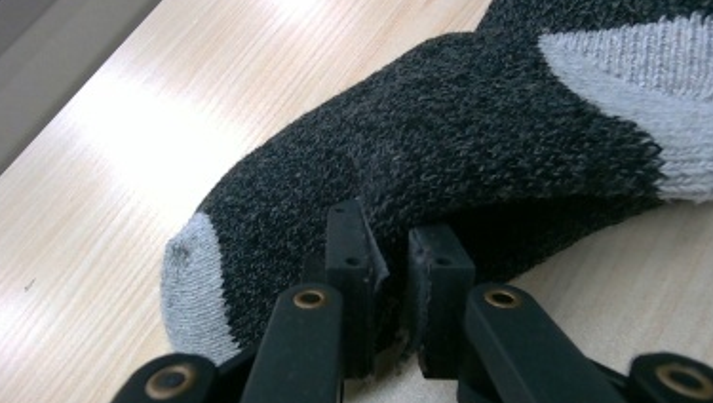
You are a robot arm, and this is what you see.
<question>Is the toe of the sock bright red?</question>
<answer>No, it's light grey.</answer>
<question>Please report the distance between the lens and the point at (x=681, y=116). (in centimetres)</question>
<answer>about 8.3 centimeters</answer>
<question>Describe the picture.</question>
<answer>A black gripper is at a dark sock with light grey patches, which lies on a pale wood-grain surface.</answer>
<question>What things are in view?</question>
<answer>A dark sock with light grey parts, a black gripper, a pale wood-grain surface and a grey area in the corner.</answer>
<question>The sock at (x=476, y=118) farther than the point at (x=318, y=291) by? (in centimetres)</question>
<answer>about 2.0 centimeters</answer>
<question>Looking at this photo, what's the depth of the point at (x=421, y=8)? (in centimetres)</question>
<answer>about 21.1 centimeters</answer>
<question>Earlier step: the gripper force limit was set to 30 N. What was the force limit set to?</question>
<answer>30 N.</answer>
